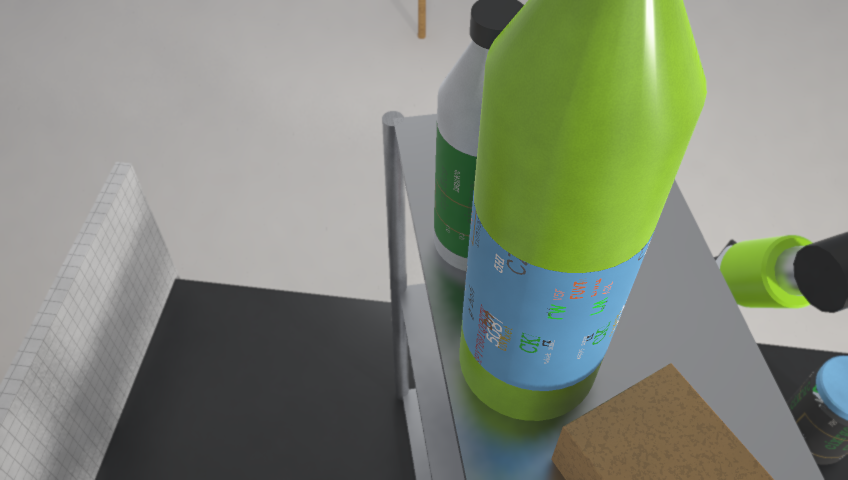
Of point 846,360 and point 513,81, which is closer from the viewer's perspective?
point 513,81

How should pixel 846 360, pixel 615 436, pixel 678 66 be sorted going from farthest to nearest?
1. pixel 846 360
2. pixel 615 436
3. pixel 678 66

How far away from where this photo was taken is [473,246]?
38.0cm

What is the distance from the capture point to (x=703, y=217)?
214.4cm

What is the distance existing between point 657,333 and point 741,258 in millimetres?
301

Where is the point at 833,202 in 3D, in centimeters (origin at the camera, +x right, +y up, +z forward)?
(117.8, 10.8, 218.3)

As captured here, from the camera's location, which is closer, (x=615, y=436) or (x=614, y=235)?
(x=614, y=235)

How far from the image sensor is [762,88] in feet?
8.148

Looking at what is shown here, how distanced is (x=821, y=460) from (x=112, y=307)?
903mm

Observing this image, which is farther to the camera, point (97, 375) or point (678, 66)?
point (97, 375)

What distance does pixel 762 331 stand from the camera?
1.916m

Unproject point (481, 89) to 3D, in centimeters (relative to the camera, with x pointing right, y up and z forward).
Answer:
(3.1, 8.2, 41.4)

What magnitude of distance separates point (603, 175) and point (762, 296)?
0.514m

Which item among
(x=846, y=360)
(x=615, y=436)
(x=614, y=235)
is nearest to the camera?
(x=614, y=235)

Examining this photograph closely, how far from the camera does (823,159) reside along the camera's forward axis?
2.288 meters

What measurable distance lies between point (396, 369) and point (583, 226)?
0.665 metres

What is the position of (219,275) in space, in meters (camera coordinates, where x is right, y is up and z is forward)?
(-0.541, -0.094, 2.009)

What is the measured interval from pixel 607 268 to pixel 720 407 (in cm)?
18.6

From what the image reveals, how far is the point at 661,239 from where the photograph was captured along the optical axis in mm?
548

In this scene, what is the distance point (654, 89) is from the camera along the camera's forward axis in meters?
0.271

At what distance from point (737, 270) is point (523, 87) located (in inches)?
21.67

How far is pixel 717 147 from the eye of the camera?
2315 mm

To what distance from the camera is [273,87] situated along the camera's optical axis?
2.468m
